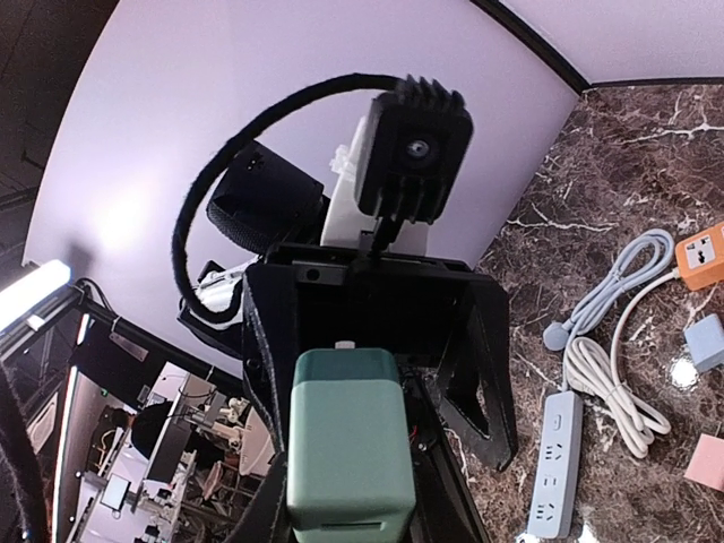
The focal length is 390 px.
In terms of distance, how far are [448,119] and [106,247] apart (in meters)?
0.825

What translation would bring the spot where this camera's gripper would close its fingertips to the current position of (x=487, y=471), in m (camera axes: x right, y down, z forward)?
(0.189, 0.225, 0.377)

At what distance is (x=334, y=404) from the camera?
8.3cm

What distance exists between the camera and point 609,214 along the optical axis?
1.602ft

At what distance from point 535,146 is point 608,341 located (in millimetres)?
502

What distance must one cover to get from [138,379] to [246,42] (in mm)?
843

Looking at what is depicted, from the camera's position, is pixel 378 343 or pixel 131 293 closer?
pixel 378 343

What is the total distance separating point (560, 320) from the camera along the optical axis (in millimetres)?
495

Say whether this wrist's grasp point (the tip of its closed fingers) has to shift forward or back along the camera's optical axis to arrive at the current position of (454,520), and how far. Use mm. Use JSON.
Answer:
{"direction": "back", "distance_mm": 31}

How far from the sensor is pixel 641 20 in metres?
0.388

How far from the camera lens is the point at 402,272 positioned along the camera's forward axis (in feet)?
0.556

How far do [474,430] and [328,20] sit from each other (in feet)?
2.430

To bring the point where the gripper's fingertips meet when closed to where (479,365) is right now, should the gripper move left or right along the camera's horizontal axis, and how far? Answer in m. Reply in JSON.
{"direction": "right", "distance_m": 0.051}

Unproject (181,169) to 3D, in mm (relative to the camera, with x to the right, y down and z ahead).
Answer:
(-334, -203, 697)

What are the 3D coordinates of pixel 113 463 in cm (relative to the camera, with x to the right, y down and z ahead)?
(-232.7, 186.6, 299.4)

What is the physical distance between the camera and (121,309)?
2.552 feet

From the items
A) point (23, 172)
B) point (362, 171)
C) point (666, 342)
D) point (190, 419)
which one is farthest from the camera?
point (23, 172)

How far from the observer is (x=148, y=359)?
2.951 ft

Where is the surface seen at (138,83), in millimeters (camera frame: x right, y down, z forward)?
(-423, -376, 629)

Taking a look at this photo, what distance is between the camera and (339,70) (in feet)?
2.201

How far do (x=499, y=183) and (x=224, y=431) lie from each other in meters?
1.295

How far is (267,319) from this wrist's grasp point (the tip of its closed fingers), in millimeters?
62

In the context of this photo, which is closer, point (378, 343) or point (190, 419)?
point (378, 343)

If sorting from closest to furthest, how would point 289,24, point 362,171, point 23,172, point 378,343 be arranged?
point 362,171
point 378,343
point 289,24
point 23,172

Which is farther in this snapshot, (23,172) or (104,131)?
(23,172)

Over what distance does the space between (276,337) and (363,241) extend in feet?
0.315

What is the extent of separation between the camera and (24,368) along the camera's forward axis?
309.7 centimetres
